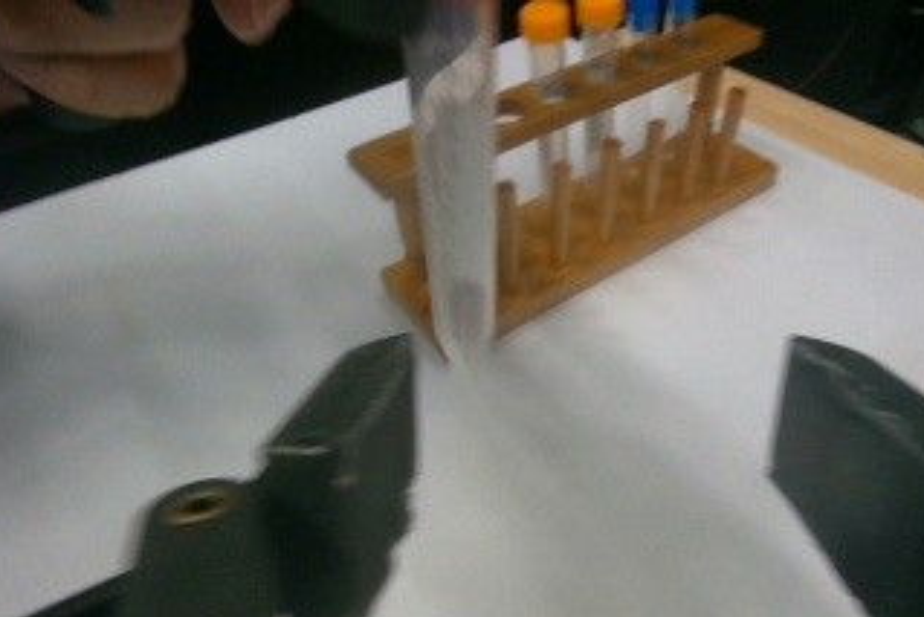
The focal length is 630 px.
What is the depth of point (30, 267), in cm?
36.1
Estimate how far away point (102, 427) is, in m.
0.282
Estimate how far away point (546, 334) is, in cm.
31.3
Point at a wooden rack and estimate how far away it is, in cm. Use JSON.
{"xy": [603, 186], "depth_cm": 30.8}
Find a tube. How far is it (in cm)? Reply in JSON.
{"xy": [450, 186], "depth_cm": 12.6}
